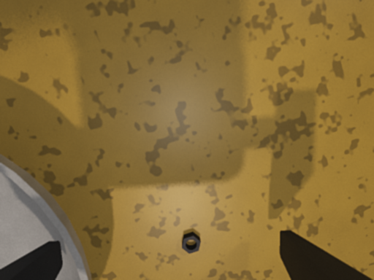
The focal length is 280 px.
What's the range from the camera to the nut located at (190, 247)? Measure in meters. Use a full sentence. From the lens, the nut located at (190, 247) is about 0.155 meters away.
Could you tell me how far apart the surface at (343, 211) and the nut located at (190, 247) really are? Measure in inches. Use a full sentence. The estimated distance from the nut located at (190, 247) to the surface at (343, 211) is 3.5 inches.
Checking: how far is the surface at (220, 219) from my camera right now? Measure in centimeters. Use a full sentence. In camera coordinates, the surface at (220, 219) has a depth of 15.6 centimeters.
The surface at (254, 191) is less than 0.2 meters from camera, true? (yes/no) yes
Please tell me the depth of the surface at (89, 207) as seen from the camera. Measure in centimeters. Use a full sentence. From the lens, the surface at (89, 207) is about 15.2 centimeters away.
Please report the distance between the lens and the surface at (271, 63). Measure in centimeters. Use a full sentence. The distance from the camera to the surface at (271, 63) is 14.1 centimeters.
